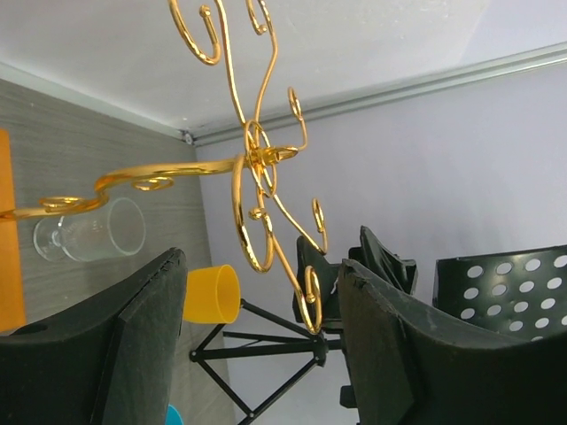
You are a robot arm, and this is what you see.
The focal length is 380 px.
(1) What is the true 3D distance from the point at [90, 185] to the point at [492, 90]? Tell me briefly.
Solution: 76.4 centimeters
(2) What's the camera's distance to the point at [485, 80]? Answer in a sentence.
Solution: It's roughly 78.0 centimeters from the lens.
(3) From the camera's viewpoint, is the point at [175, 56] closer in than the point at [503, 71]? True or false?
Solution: True
